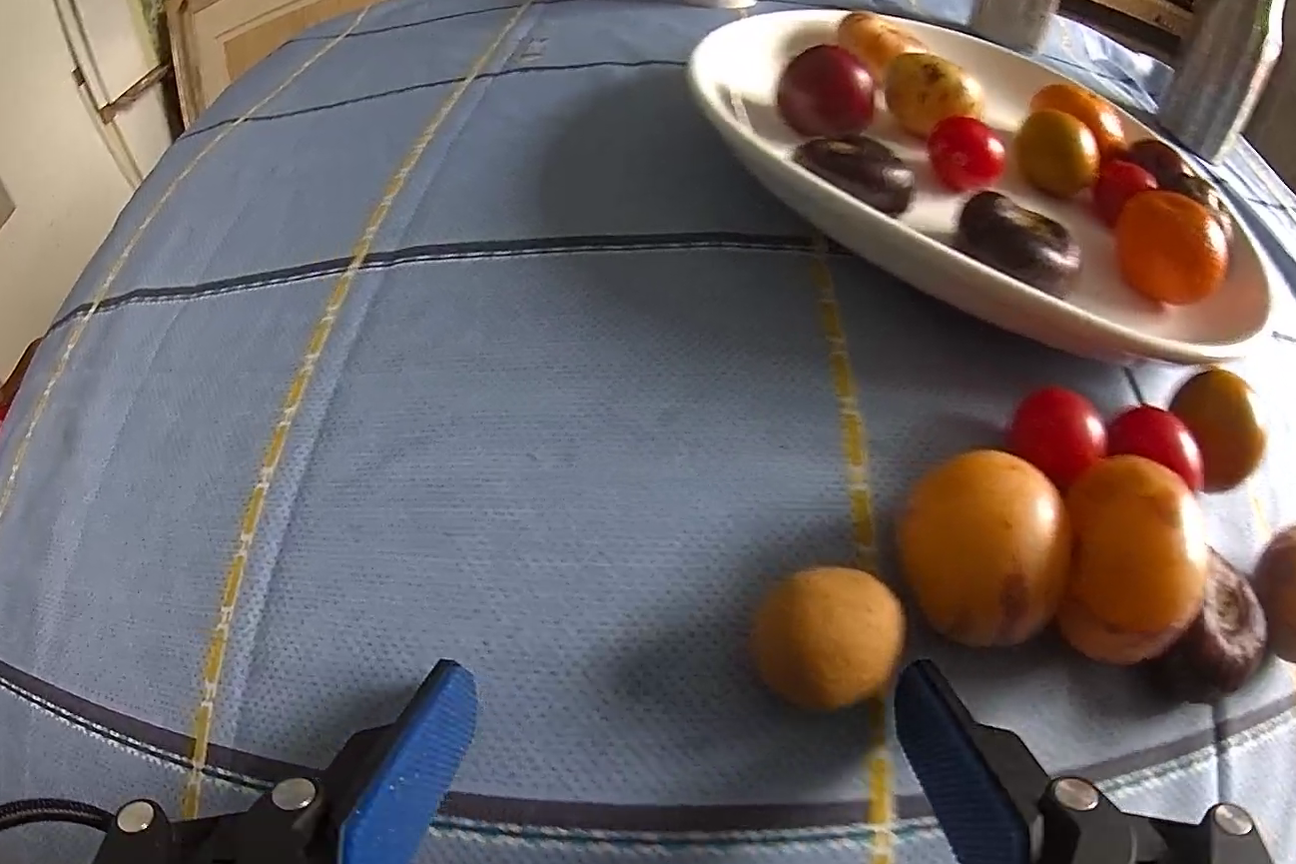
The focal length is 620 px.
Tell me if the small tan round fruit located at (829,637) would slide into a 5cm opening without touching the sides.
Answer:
yes
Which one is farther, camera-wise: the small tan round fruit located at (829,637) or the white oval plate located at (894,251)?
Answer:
white oval plate
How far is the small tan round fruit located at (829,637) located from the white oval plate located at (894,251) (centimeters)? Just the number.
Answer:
9.8
